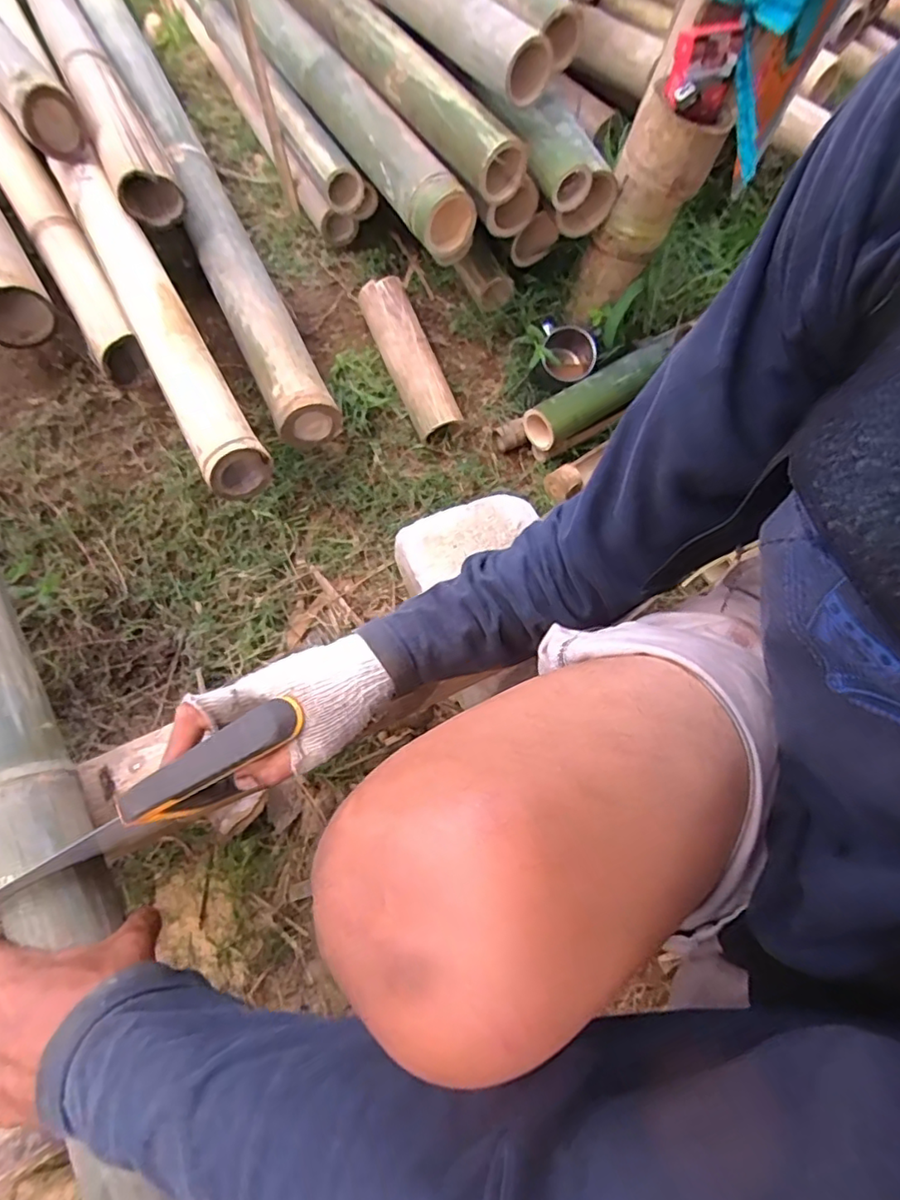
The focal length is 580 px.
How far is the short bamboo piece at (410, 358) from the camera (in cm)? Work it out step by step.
Edges: (373, 280), (442, 430)
Real size ~ 22.9 cm
Apparent size = sqrt((442 - 373)**2 + (430 - 280)**2) = 165 px
Depth = focal length * real size / apparent size = 580 * 22.9 / 165 = 80.5 cm
